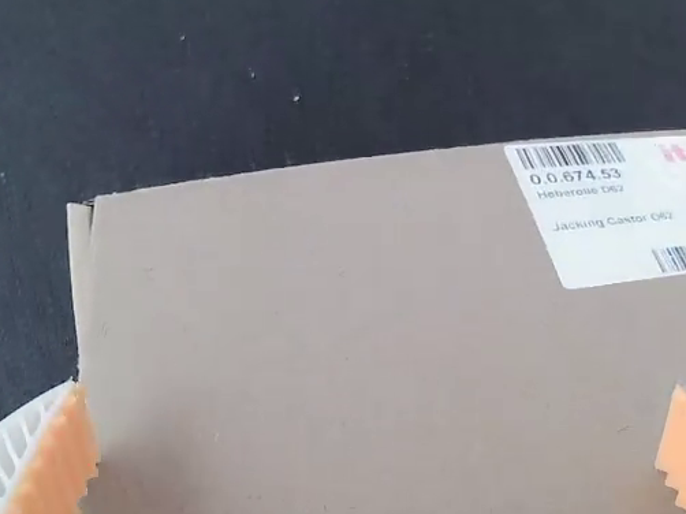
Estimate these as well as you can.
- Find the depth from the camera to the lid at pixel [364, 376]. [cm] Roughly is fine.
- 14 centimeters
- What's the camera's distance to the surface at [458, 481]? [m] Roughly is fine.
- 0.13 meters
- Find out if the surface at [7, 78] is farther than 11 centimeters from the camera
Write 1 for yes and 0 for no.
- 1
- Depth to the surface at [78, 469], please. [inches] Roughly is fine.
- 5 inches
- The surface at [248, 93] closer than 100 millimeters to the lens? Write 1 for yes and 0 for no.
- 0
